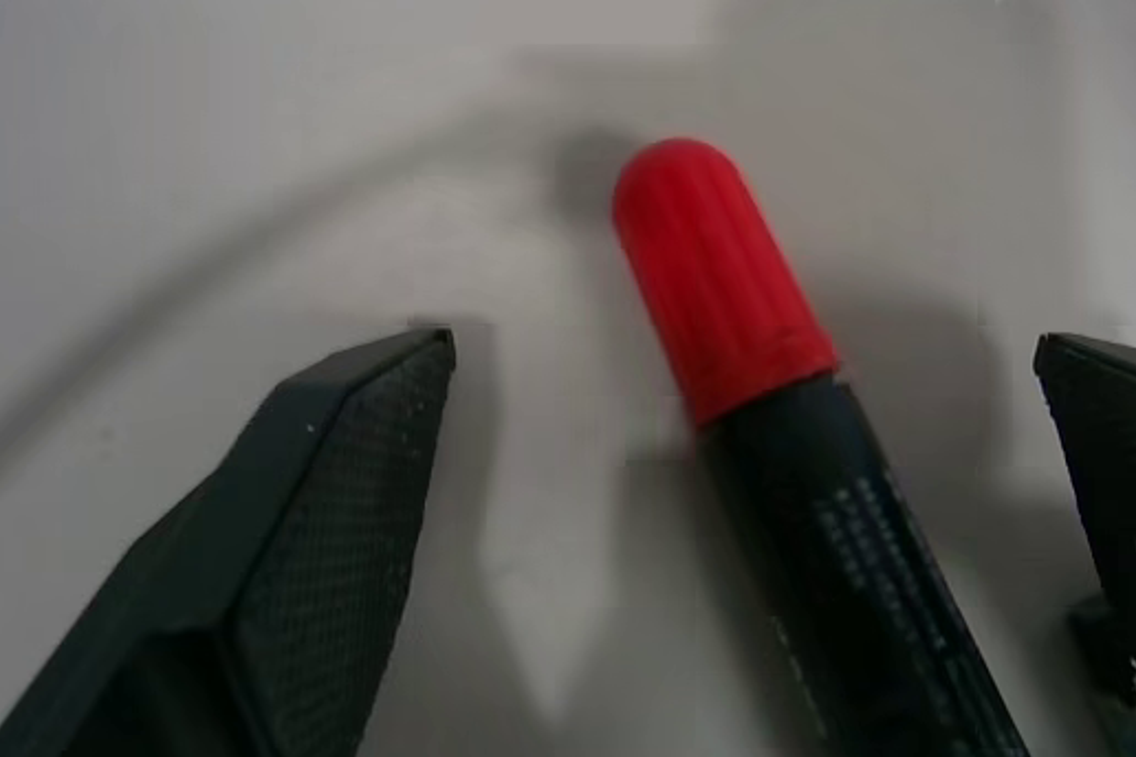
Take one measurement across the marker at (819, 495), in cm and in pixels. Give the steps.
Actual span: about 1.7 cm
Endpoints: (739, 534), (886, 464)
Span in pixels = sqrt((886 - 739)^2 + (534 - 464)^2) = 163 px
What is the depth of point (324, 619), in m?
0.067
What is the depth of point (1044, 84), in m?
0.120
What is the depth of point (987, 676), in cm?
8.2
